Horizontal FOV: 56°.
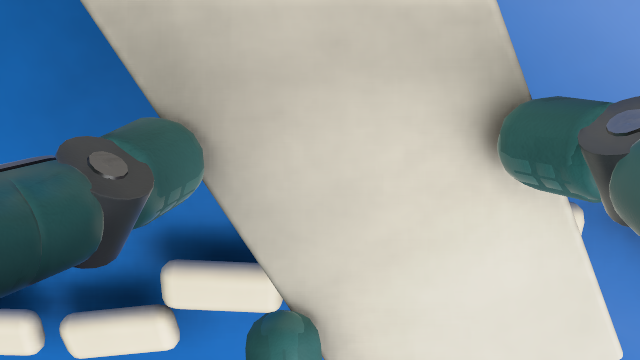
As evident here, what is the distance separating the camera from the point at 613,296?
297 mm

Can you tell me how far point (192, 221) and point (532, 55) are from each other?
16.2cm

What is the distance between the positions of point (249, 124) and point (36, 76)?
15.7 cm

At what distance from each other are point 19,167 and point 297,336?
0.074m

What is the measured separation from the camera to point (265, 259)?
139mm

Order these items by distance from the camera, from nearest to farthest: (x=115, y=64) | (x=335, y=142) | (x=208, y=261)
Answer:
(x=335, y=142) < (x=115, y=64) < (x=208, y=261)

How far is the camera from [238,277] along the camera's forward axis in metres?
0.257

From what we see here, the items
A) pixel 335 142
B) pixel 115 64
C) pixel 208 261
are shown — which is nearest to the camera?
pixel 335 142

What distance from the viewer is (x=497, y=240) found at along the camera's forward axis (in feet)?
0.452

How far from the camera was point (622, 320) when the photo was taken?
30.5 cm

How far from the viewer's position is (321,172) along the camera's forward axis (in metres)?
0.129

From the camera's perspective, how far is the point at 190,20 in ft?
0.373

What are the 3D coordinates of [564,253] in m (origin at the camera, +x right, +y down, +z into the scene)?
(0.057, 0.017, 0.140)

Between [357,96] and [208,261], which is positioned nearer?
[357,96]

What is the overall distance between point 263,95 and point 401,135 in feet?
0.097

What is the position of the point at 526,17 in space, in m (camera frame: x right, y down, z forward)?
(0.078, -0.062, 0.229)

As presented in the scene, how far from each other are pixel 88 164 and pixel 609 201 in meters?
0.086

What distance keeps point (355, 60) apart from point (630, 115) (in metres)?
0.049

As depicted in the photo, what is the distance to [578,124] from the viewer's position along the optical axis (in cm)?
10.4

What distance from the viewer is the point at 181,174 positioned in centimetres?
11.3

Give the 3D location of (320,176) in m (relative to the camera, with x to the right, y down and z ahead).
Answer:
(0.000, -0.001, 0.129)

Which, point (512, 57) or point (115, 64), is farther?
point (115, 64)
